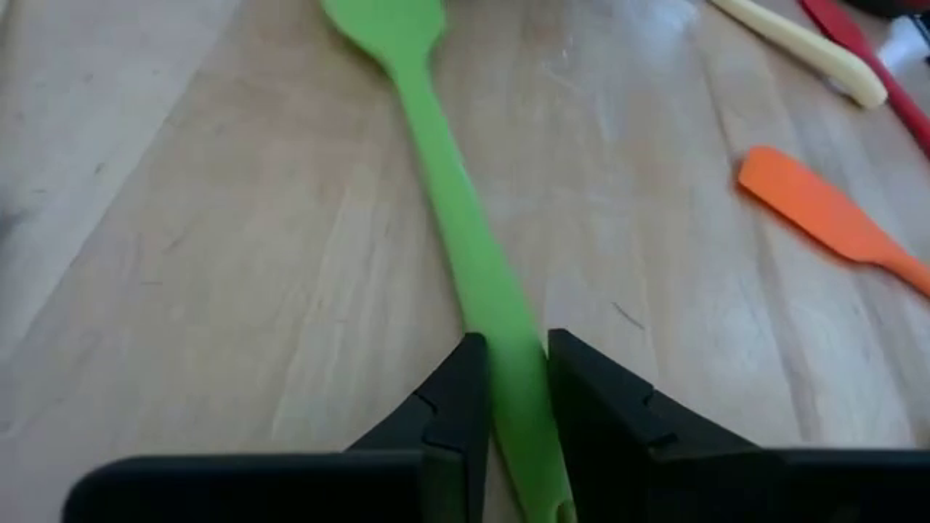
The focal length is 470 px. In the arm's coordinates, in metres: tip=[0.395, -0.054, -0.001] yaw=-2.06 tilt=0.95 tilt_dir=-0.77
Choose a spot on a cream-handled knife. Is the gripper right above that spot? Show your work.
Cream-handled knife: pixel (840, 66)
Going straight down, the gripper lands at: (512, 348)
Gap right in the picture: about 0.179 m
Gap up in the picture: about 0.166 m
Picture right, in the arm's axes = (cos(yaw), sin(yaw)) = (cos(-2.06), sin(-2.06)) = (-0.470, -0.883)
Picture up, in the arm's axes = (-sin(yaw), cos(yaw)) = (0.883, -0.470)
Move = gap right * picture right + gap up * picture up = 0.179 * (-0.470, -0.883) + 0.166 * (0.883, -0.470) = (0.062, -0.236) m
Goal = tip + move = (0.395, -0.054) + (0.062, -0.236) = (0.457, -0.290) m
Distance to move = sqrt(0.062^2 + (-0.236)^2) = 0.244 m
Lined up (within 0.02 m)? 0.244 >= 0.02, so no
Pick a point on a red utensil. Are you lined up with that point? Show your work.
Red utensil: pixel (831, 26)
Going straight down, the gripper lands at: (512, 348)
Gap right in the picture: about 0.205 m
Gap up in the picture: about 0.218 m
Picture right, in the arm's axes = (cos(yaw), sin(yaw)) = (cos(-2.06), sin(-2.06)) = (-0.470, -0.883)
Picture up, in the arm's axes = (-sin(yaw), cos(yaw)) = (0.883, -0.470)
Move = gap right * picture right + gap up * picture up = 0.205 * (-0.470, -0.883) + 0.218 * (0.883, -0.470) = (0.096, -0.283) m
Goal = tip + move = (0.395, -0.054) + (0.096, -0.283) = (0.491, -0.337) m
Distance to move = sqrt(0.096^2 + (-0.283)^2) = 0.299 m
Lined up (within 0.02 m)? 0.299 >= 0.02, so no
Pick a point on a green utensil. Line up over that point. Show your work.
Green utensil: pixel (395, 28)
Going straight down, the gripper lands at: (512, 348)
Gap right in the picture: about -0.038 m
Gap up in the picture: about 0.094 m
Picture right, in the arm's axes = (cos(yaw), sin(yaw)) = (cos(-2.06), sin(-2.06)) = (-0.470, -0.883)
Picture up, in the arm's axes = (-sin(yaw), cos(yaw)) = (0.883, -0.470)
Move = gap right * picture right + gap up * picture up = -0.038 * (-0.470, -0.883) + 0.094 * (0.883, -0.470) = (0.101, -0.011) m
Goal = tip + move = (0.395, -0.054) + (0.101, -0.011) = (0.496, -0.065) m
Distance to move = sqrt(0.101^2 + (-0.011)^2) = 0.102 m
Lined up before moving (within 0.02 m)? 0.102 >= 0.02, so no
